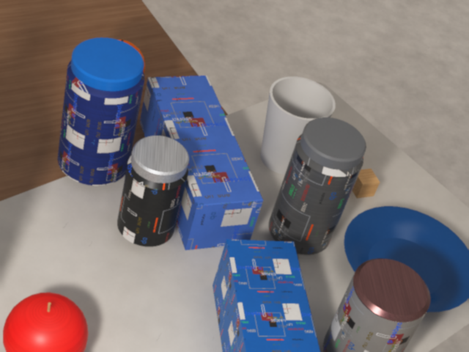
(1) How far from the camera would you say the cup at (287, 125) is? Answer in a sentence.
Solution: Seen from the camera, the cup at (287, 125) lies at a depth of 102.3 centimeters.
(2) What's the depth to the box at (212, 163)? Answer in a sentence.
Solution: The distance from the camera to the box at (212, 163) comes out to 96.6 centimeters.
(3) How far is the cup at (287, 125) away from the box at (212, 163)? Answer in a sentence.
Solution: Measured point to point, the cup at (287, 125) and the box at (212, 163) are 10.9 centimeters apart.
(4) What's the depth of the point at (415, 49) in this frame? Answer in a sentence.
Solution: The point at (415, 49) is at a depth of 263.7 centimeters.
(5) Does the plate at (413, 249) lie beyond 200 centimeters of the camera?
Solution: no
(6) How far is the plate at (413, 249) located from the point at (334, 4)? Answer in a sentence.
Solution: The plate at (413, 249) and the point at (334, 4) are 179.4 centimeters apart.
(7) Given the point at (362, 202) and the point at (358, 270), return the one farther from the camera. Answer in a sentence.
Solution: Given the point at (362, 202) and the point at (358, 270), the farther one from the lens is the point at (362, 202).
